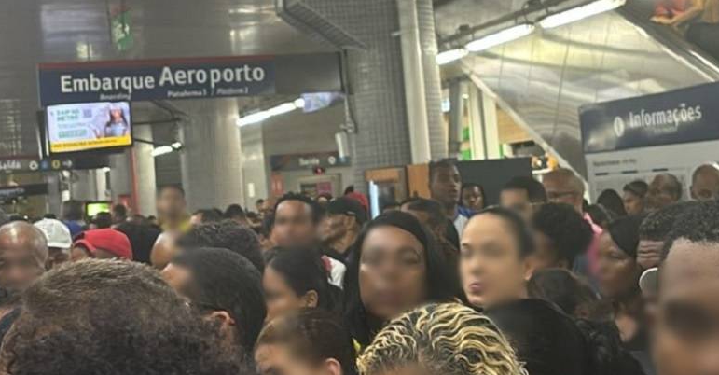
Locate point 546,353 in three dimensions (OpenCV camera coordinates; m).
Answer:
(0.41, 0.36, 2.25)

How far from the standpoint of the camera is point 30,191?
34.4 m

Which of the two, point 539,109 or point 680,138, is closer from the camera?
point 680,138

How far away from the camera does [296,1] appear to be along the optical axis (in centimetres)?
997

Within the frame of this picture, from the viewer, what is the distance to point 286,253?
3626mm

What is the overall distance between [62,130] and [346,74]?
14.9ft

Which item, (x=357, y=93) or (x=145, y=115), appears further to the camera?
(x=145, y=115)

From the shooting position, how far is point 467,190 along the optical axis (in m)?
8.81

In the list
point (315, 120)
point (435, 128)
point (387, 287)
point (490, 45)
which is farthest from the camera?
point (315, 120)

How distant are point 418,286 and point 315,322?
31.2 inches

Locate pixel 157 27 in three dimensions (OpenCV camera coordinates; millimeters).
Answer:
(-2812, -2222, 14251)

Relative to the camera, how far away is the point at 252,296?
8.95ft

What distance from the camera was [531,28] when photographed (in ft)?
40.7

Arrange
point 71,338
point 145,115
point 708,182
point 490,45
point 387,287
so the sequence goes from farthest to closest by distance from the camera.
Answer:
point 145,115 > point 490,45 > point 708,182 > point 387,287 > point 71,338

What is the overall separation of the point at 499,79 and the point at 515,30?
258 cm

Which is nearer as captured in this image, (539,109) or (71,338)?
(71,338)

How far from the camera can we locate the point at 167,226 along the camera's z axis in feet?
20.7

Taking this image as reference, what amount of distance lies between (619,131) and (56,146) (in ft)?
24.9

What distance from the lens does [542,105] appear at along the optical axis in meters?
14.5

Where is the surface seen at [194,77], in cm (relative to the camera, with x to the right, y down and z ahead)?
(-179, -119, 1110)

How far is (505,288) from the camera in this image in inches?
116

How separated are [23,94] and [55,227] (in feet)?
48.1

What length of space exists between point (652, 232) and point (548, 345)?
631 millimetres
